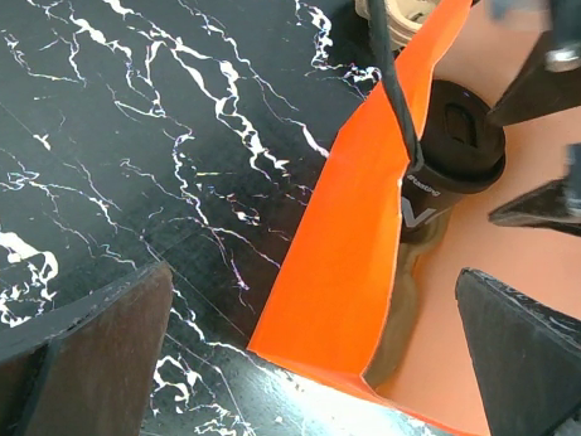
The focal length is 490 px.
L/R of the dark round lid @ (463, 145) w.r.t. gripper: Right.
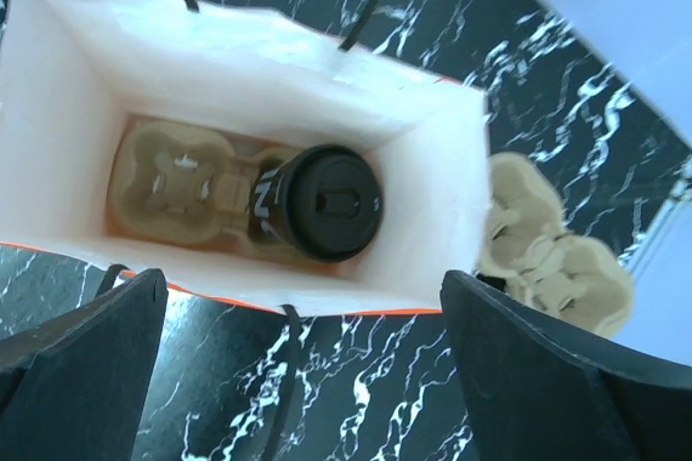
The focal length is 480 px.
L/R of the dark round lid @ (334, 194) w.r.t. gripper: Right.
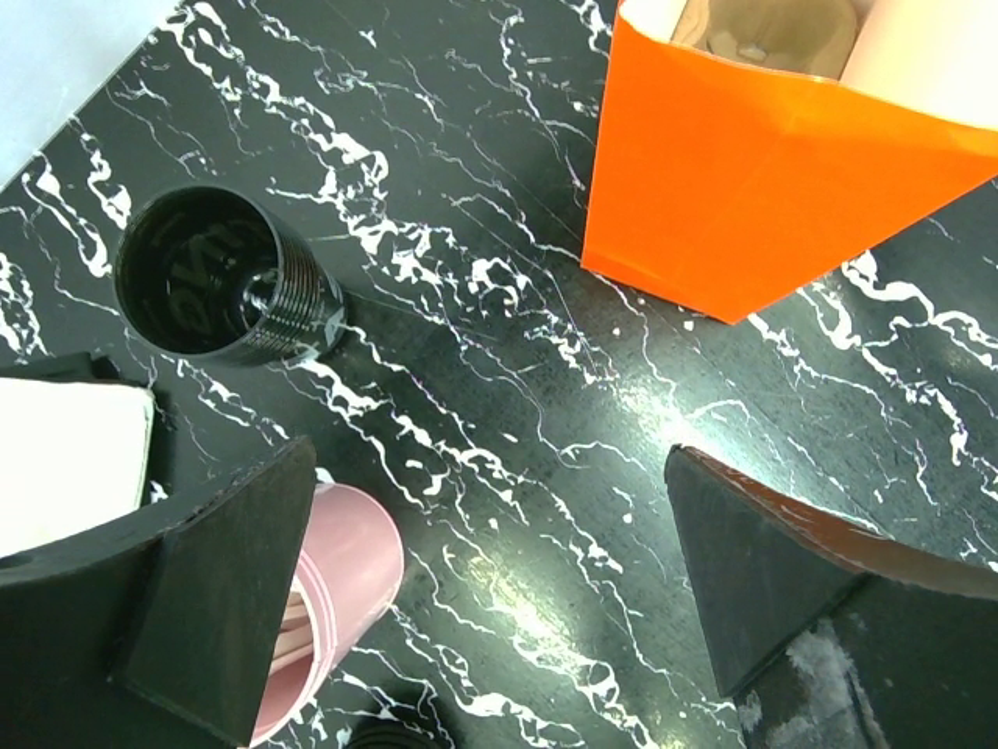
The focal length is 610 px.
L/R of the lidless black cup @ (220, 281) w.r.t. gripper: Left.
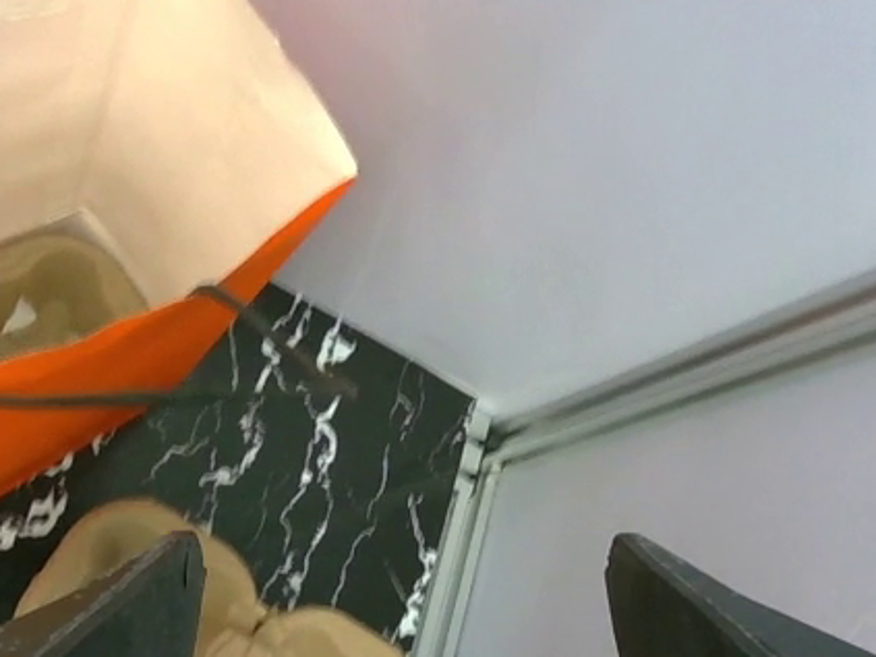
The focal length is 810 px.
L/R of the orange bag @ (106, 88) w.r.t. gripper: Left.
